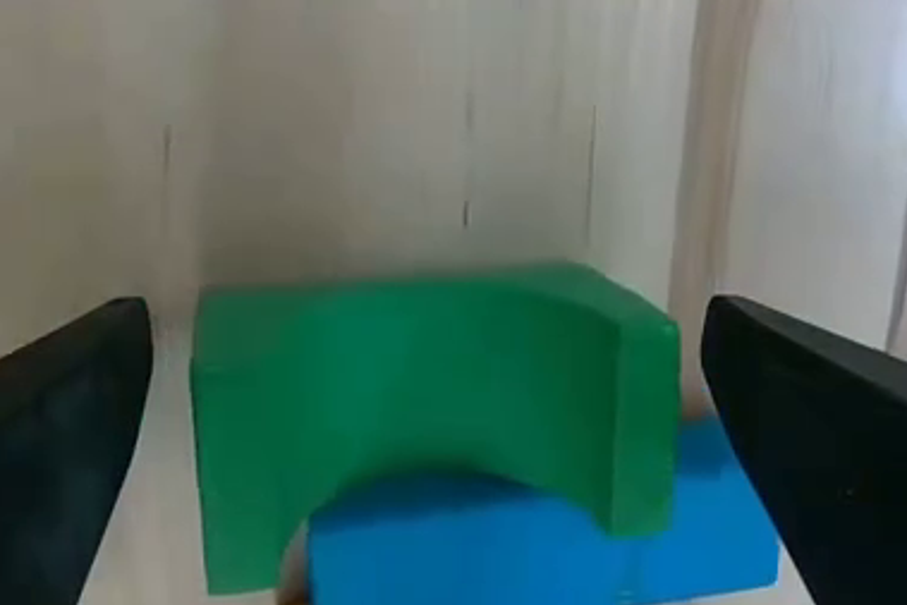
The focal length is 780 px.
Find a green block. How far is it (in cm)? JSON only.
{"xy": [496, 374], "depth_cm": 11.0}
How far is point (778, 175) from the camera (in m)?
0.127
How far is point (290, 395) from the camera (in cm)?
10.0
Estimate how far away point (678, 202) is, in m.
0.125
